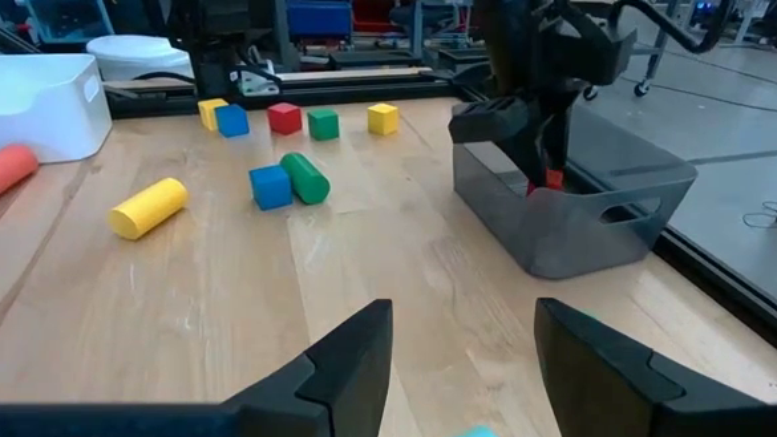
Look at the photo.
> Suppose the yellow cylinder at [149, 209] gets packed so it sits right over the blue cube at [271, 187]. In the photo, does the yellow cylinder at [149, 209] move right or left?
Right
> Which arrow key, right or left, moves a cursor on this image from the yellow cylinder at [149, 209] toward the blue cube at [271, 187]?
Right
